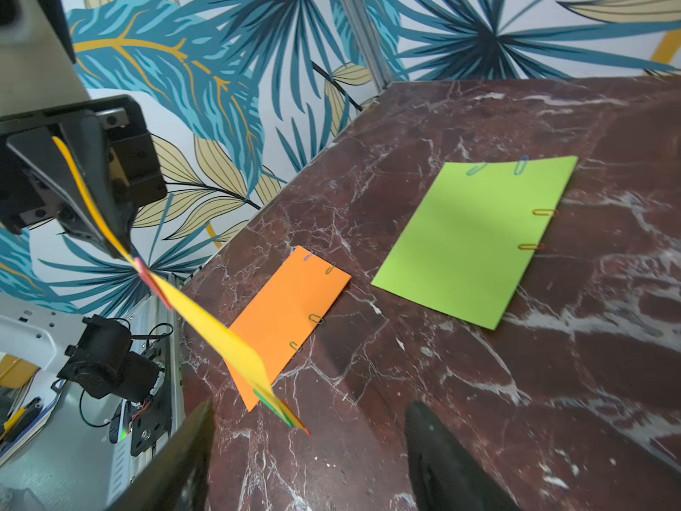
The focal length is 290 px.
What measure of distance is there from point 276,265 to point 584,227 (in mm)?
407

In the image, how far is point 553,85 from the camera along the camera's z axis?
44.0cm

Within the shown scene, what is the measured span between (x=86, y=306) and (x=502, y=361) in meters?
0.851

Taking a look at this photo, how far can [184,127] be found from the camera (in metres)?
0.593

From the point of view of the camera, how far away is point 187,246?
70.1 cm

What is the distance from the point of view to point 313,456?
292 millimetres

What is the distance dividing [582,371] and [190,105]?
28.29 inches

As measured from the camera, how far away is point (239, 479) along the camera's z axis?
0.313 m

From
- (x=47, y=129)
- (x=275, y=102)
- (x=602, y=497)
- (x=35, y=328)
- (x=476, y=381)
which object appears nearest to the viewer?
(x=47, y=129)

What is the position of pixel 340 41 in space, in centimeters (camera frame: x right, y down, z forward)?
(-0.5, -47.9, 69.1)

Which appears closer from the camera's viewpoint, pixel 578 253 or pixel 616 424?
pixel 616 424

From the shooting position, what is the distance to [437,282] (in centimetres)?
34.1

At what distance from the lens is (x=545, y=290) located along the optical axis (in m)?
0.288

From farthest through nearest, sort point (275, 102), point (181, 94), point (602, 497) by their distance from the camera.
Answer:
point (275, 102) > point (181, 94) > point (602, 497)

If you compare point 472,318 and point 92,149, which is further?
point 472,318

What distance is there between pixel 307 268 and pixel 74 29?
1.852 ft

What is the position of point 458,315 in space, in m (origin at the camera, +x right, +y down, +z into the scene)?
(0.116, 0.056, 0.306)

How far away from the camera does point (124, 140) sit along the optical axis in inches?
7.30

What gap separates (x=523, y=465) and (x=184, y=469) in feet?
0.811

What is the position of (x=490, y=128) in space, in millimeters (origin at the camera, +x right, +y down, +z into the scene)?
(216, -174, 451)

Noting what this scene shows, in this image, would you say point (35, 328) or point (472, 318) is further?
point (35, 328)

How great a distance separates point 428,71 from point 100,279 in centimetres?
87.7

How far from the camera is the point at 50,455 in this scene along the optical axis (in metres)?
0.489
